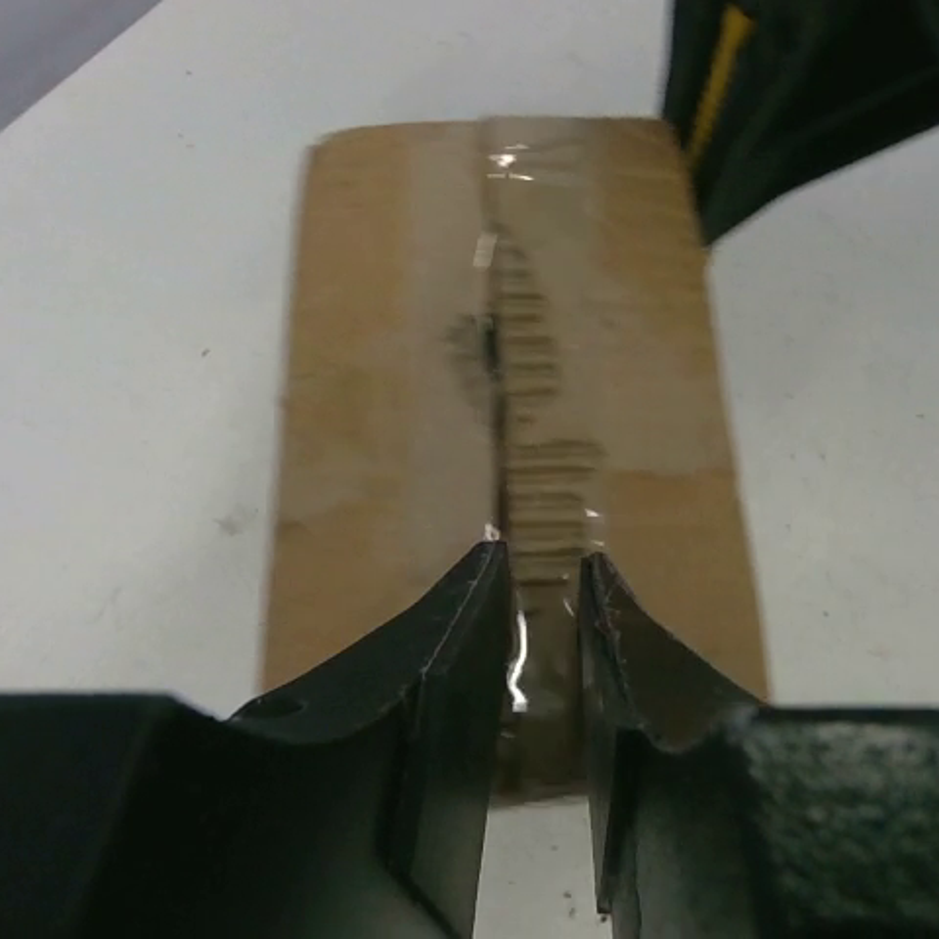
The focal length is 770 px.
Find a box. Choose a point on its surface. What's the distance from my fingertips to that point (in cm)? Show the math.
Where the fingertips would meet: at (541, 567), depth ≈ 14.9 cm
Box: at (503, 366), depth ≈ 17.2 cm
Ahead = object depth − fingertip depth = 17.2 − 14.9 = 2.3 cm
Right of the fingertips ≈ -0.9 cm
Down from the fingertips ≈ -4.2 cm
Distance = √(ahead² + right² + down²) = √(2.3² + (-0.9)² + (-4.2)²) = 4.9 cm
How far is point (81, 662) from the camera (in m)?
0.339
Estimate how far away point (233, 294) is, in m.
0.420
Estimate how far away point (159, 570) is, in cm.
35.9
